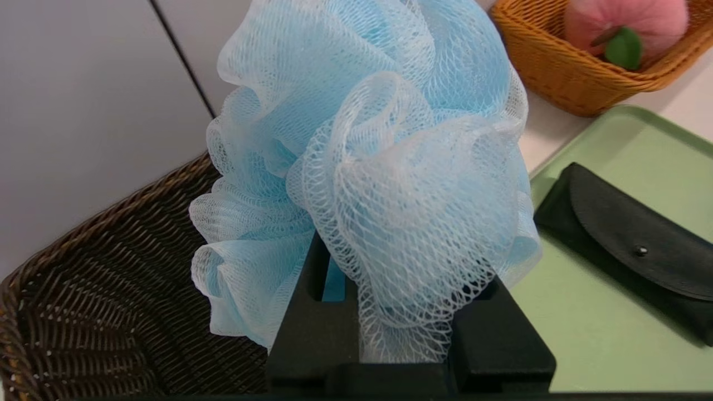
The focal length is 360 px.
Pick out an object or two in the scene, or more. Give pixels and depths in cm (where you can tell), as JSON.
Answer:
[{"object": "dark basket", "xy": [101, 301], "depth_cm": 28.2}, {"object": "sponge", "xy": [367, 167]}]

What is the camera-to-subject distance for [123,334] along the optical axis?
295mm

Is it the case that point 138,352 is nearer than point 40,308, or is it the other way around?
point 40,308

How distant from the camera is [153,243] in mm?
291

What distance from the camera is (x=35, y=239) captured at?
10.05 inches

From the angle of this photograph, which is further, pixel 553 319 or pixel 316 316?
pixel 553 319

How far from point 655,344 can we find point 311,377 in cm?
35.2

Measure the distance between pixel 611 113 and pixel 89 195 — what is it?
0.53 m

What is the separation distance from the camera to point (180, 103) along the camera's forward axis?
10.40 inches

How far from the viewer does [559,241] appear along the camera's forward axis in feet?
1.13

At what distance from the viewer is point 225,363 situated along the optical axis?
300mm

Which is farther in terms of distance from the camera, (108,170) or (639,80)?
(639,80)

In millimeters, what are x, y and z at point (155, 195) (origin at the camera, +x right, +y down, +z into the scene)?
(-152, -6, 271)

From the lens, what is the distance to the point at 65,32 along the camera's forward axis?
0.653 feet

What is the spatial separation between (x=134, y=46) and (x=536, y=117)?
0.42 meters

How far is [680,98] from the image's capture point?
438 mm

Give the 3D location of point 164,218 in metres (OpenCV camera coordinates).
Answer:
(-0.153, 0.012, 0.285)

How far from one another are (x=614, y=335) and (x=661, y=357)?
0.113 feet
